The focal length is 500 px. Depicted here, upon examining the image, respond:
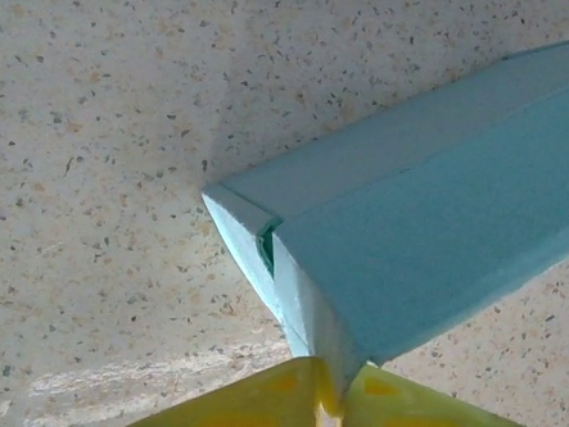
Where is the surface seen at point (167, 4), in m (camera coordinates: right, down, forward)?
(-0.043, -0.078, 0.188)

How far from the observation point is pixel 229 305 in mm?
206

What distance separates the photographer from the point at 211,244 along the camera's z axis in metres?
0.20

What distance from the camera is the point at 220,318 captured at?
0.677 feet

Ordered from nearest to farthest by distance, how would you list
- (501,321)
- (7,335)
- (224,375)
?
(7,335)
(224,375)
(501,321)

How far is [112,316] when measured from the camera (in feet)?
0.64

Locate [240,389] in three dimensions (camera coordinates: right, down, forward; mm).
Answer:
(-7, 27, 78)

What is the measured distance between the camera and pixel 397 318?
0.08 meters

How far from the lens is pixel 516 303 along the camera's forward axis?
0.792 feet

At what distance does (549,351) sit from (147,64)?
235 mm

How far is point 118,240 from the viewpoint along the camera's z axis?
0.19 metres

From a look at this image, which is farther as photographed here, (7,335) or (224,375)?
(224,375)

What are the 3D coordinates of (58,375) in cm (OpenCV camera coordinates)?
(-8.4, 6.0, 19.4)

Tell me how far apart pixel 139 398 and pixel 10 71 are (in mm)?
130

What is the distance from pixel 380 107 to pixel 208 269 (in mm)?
99

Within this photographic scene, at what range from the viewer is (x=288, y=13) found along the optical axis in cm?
19.8

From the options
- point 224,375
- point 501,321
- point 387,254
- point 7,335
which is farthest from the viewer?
point 501,321

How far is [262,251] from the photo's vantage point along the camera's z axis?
0.11 m

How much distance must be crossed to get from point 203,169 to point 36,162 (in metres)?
0.06

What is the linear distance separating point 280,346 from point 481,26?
0.17m

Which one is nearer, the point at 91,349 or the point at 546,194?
the point at 546,194

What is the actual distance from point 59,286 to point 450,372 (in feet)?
0.58
